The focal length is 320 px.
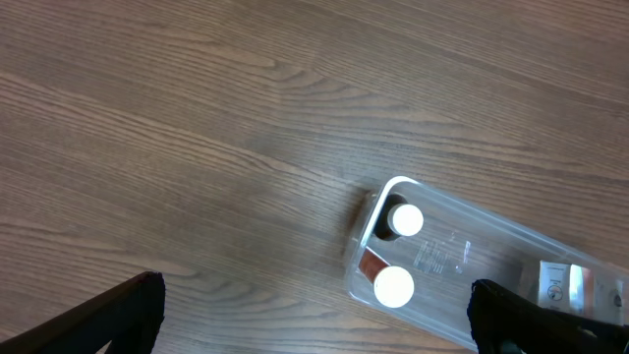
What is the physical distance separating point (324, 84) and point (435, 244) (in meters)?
0.254

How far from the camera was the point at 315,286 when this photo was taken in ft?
1.314

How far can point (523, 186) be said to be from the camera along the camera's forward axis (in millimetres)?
429

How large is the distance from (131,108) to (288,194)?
0.223 metres

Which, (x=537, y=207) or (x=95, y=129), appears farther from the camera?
(x=537, y=207)

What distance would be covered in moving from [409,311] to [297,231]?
0.581 feet

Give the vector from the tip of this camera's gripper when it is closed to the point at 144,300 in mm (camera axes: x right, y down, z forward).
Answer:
(-45, -1, -10)

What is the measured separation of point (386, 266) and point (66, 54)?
453mm

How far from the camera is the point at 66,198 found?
38.4 cm

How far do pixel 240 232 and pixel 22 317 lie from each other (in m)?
0.271

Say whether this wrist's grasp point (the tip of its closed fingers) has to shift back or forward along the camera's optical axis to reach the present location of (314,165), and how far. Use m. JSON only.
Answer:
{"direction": "forward", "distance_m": 0.314}

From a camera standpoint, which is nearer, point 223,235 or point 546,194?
point 223,235

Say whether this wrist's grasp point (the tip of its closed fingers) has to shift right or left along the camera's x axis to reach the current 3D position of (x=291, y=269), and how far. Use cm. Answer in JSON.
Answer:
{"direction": "left", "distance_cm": 2.9}

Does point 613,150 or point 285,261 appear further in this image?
point 613,150

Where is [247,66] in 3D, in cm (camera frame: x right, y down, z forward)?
(-8.8, -14.3, 40.9)

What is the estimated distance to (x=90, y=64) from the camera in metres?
0.395

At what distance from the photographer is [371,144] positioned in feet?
1.365

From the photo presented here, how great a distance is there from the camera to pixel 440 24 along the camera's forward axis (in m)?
0.433

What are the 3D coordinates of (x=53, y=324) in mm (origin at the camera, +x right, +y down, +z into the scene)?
(-52, 29, 62)

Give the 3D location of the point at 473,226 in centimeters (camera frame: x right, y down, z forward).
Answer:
(20.8, 6.5, 42.1)

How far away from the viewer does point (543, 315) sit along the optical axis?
7.0 centimetres

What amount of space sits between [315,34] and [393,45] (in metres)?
0.105

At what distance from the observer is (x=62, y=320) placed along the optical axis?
0.064 meters

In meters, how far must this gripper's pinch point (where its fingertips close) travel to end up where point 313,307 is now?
0.330

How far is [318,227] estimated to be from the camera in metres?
0.405
